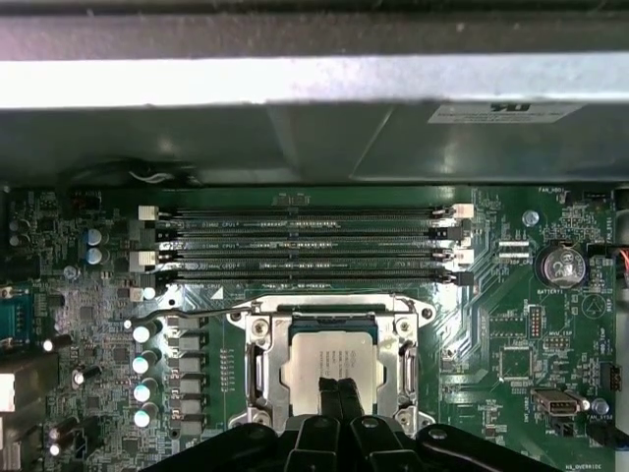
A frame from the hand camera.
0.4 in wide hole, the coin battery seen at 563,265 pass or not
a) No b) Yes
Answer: a)
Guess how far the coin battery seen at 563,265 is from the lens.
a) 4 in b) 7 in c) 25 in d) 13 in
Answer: b)
